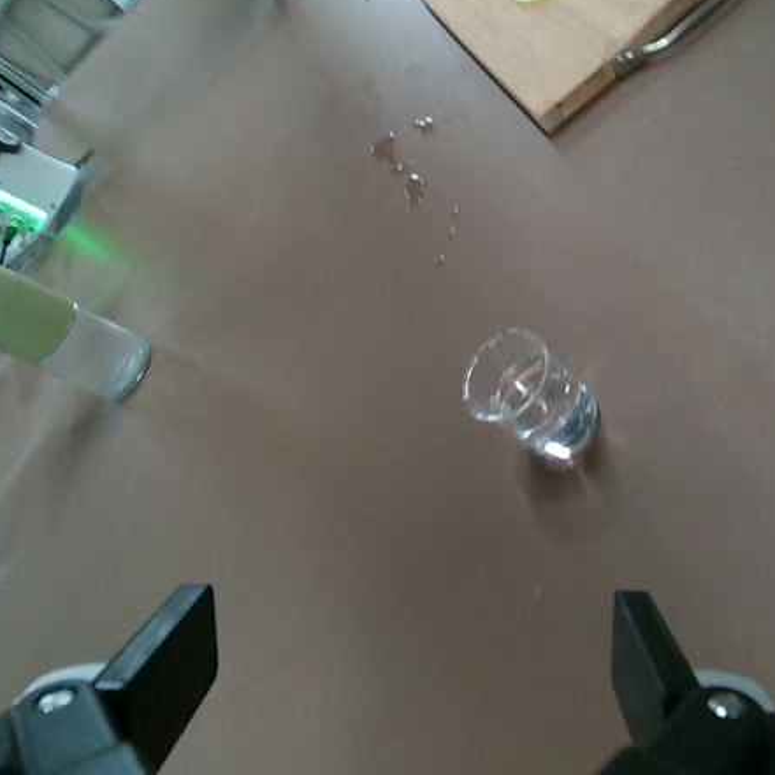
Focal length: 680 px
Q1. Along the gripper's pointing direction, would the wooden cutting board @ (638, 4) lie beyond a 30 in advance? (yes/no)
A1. No.

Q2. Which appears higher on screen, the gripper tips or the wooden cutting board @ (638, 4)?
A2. The wooden cutting board @ (638, 4).

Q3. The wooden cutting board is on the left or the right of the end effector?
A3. right

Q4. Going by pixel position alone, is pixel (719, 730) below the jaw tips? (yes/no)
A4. Yes.

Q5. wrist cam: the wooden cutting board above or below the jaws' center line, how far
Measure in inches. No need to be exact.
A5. 10 up

